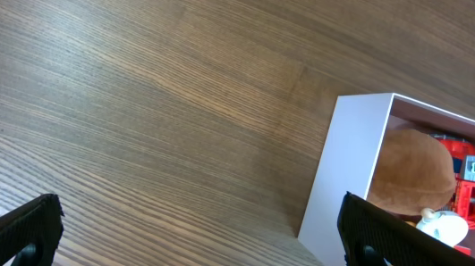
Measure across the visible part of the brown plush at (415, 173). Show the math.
True size ≈ 9.1 cm
Opposite edges: (404, 215), (427, 134)
Size in pixels = √((427 - 404)² + (215 - 134)²) = 84 px
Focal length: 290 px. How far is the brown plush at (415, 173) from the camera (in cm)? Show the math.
Distance from the camera = focal length · true size / size in pixels = 290 · 9.1 / 84 = 31.4 cm
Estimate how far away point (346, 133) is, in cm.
33.2
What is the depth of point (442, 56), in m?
0.392
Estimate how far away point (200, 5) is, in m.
0.350
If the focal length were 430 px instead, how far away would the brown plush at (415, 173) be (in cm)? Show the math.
Distance from the camera = focal length · true size / size in pixels = 430 · 9.1 / 84 = 46.6 cm
